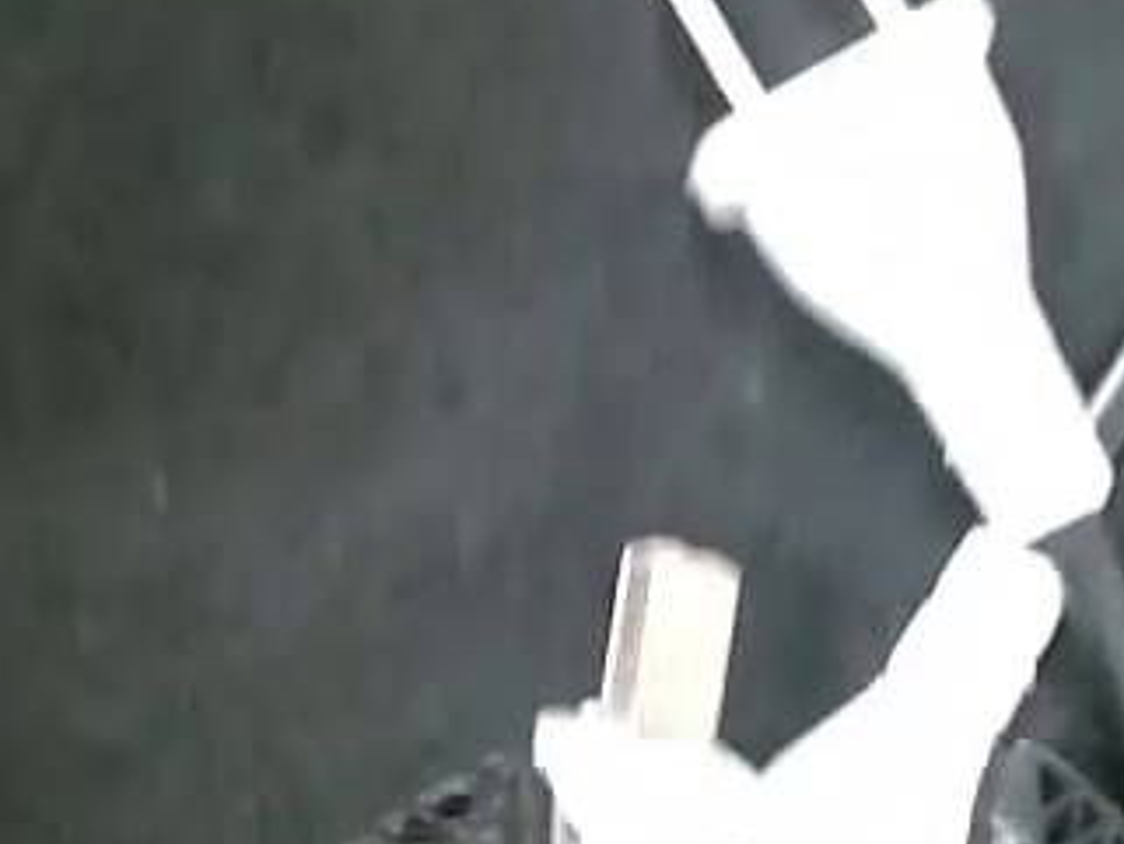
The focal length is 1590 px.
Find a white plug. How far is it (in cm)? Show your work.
Position in the image: (877, 180)
Edges: (755, 240), (1019, 171)
Apparent size = √((1019 - 755)² + (240 - 171)²) = 273 px
True size ≈ 2.0 cm
Distance = focal length × true size / apparent size = 1590 × 2.0 / 273 = 11.6 cm
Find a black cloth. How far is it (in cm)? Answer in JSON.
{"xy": [159, 302], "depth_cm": 12.8}
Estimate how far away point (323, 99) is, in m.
0.127
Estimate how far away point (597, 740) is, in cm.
11.9
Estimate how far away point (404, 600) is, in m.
0.130
